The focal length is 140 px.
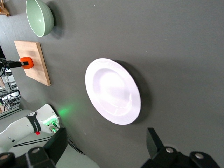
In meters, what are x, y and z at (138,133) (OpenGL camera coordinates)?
(0.084, -0.162, -0.446)

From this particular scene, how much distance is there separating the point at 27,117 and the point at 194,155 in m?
0.919

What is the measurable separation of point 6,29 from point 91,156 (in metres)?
1.006

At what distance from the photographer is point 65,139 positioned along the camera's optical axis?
150 mm

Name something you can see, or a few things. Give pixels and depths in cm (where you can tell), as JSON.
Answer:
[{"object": "orange", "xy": [31, 63], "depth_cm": 78.3}, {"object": "bowl", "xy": [39, 16]}, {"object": "plate", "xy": [112, 91], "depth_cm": 44.0}]

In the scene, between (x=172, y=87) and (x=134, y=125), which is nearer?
(x=172, y=87)

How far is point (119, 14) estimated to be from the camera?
33.6cm

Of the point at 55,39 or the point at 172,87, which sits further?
the point at 55,39

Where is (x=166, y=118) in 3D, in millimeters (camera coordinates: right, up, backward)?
(142, -89, -356)

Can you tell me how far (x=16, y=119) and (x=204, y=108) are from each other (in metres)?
1.436

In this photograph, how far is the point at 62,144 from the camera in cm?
14.1

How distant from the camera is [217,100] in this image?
0.878ft

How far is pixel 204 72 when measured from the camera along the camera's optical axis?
0.868 feet

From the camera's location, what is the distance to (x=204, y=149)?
32.0 centimetres

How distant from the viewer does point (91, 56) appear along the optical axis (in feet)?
1.511

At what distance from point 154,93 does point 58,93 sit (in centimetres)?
56.2

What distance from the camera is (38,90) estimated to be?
942 mm

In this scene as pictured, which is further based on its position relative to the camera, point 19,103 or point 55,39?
point 19,103
